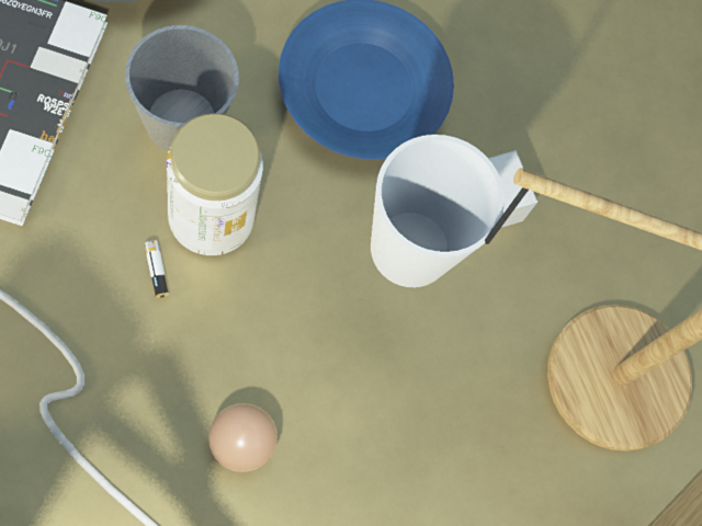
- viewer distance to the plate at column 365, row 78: 1.01m.
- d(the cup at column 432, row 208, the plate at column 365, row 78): 0.23m.
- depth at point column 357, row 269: 0.96m.
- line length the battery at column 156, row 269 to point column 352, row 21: 0.27m.
